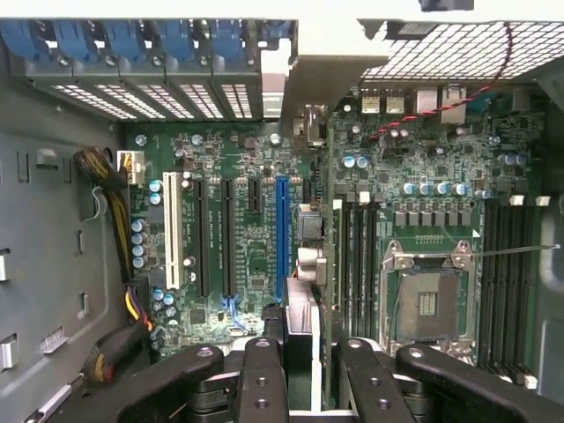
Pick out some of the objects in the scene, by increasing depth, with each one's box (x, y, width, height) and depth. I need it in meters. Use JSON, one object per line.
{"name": "blue plastic clip", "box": [53, 20, 46, 43], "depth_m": 0.136}
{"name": "blue plastic clip", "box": [0, 19, 50, 44], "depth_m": 0.137}
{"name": "blue plastic clip", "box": [156, 20, 39, 42], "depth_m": 0.137}
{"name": "blue plastic clip", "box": [209, 19, 33, 43], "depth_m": 0.137}
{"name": "blue plastic clip", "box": [103, 20, 44, 43], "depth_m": 0.138}
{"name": "red wire", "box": [369, 22, 145, 118], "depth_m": 0.145}
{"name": "black cable bundle", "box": [74, 147, 59, 136], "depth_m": 0.191}
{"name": "white expansion slot", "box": [163, 172, 21, 117], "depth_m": 0.250}
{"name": "black memory slot", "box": [248, 178, 14, 34], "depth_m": 0.255}
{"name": "black memory slot", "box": [221, 180, 16, 116], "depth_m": 0.257}
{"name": "blue expansion slot", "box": [275, 176, 15, 126], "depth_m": 0.260}
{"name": "black memory slot", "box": [195, 180, 15, 117], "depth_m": 0.263}
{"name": "green motherboard", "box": [127, 96, 417, 271], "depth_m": 0.263}
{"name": "black memory slot", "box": [365, 204, 13, 135], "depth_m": 0.264}
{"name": "black memory slot", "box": [351, 204, 15, 132], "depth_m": 0.264}
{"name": "black memory slot", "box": [339, 204, 13, 132], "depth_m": 0.268}
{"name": "black memory slot", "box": [504, 207, 21, 173], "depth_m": 0.269}
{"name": "black memory slot", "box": [492, 206, 18, 169], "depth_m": 0.272}
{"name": "black memory slot", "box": [515, 206, 23, 168], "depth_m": 0.274}
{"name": "black memory slot", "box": [478, 202, 20, 169], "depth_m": 0.277}

